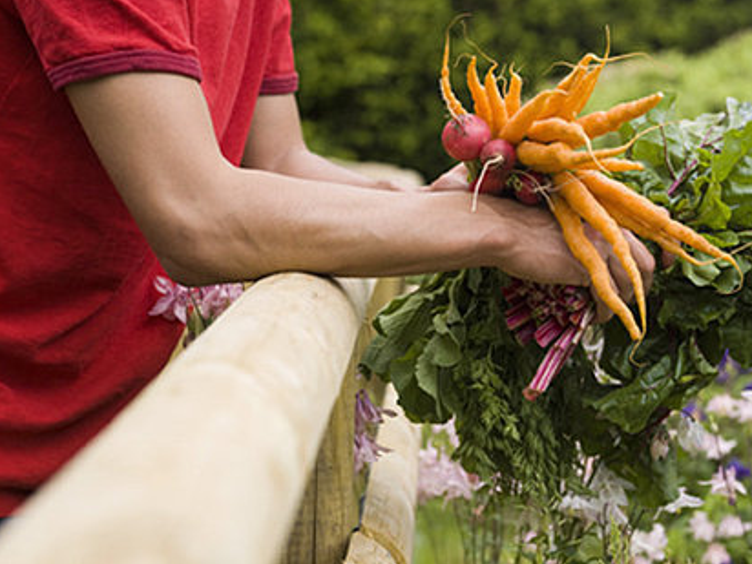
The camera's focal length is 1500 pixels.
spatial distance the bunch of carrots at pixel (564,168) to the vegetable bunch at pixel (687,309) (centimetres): 17.2
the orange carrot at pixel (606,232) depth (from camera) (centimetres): 104.3
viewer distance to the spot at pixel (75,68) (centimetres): 96.6
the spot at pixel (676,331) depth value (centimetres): 117.7
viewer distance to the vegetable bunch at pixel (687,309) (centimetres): 115.3
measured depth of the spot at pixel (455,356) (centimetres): 110.5
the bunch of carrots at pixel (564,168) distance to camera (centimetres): 105.7
